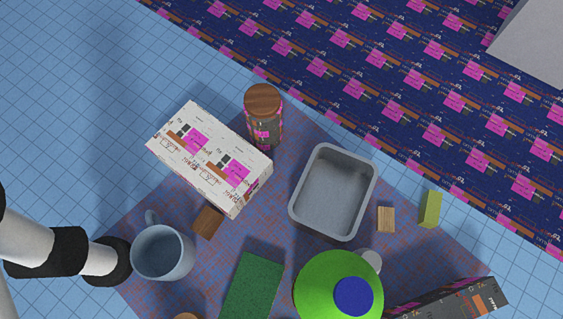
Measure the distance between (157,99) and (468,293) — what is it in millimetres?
628

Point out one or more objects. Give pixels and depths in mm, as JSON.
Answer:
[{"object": "mug", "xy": [162, 252], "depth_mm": 585}, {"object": "bottle", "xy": [334, 295], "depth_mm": 279}, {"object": "block", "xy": [430, 209], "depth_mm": 580}]

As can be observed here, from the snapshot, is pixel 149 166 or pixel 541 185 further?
pixel 541 185

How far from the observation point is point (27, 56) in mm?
734

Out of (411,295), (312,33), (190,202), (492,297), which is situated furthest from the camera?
(312,33)

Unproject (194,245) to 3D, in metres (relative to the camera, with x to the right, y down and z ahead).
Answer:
(-0.147, 0.146, 0.593)

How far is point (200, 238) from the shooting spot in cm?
59.7

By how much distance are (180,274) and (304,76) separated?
1.137 metres

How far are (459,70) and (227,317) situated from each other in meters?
1.455

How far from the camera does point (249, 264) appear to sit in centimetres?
55.2

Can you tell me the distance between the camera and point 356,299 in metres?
0.273

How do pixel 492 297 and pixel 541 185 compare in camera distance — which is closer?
pixel 492 297

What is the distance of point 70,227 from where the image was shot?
41.9 cm

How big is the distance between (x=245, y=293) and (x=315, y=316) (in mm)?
241

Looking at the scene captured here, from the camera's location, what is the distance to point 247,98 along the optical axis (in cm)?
52.9

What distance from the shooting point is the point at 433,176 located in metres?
1.349

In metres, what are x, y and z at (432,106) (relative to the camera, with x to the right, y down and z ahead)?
(0.632, -0.222, 1.457)

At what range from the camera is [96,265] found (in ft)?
1.621
